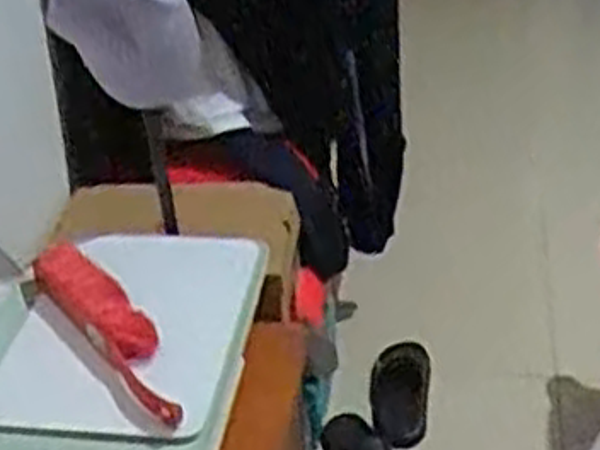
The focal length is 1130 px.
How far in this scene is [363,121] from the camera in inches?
72.52

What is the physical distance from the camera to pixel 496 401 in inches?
78.91

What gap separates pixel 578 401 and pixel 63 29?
1135 mm

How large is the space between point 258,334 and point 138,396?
0.305 m

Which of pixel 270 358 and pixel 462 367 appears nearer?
pixel 270 358

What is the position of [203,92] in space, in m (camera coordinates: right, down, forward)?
(-0.136, -0.187, 1.592)

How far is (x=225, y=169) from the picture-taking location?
1747mm

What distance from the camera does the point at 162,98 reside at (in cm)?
155.5

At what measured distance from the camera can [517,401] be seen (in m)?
1.984

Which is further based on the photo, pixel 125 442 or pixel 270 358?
pixel 270 358

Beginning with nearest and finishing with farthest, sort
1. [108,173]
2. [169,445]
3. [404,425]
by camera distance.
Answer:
1. [169,445]
2. [108,173]
3. [404,425]

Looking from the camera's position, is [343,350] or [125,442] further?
[343,350]

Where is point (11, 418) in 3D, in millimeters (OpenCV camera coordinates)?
(-300, 201, 1168)

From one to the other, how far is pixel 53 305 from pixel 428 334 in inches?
38.81

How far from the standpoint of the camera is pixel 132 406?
3.831 feet

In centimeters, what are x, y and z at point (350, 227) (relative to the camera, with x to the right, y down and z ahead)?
(8.7, 0.4, 195.2)

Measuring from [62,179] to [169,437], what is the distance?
0.602m

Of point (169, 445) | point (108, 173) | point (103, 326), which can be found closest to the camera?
point (169, 445)

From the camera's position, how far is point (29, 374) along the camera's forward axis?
1196 mm

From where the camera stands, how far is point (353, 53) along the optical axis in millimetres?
1754

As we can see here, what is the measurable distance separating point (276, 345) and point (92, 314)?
277 millimetres

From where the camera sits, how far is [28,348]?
1.217 m

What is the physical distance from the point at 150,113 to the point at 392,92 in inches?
17.91
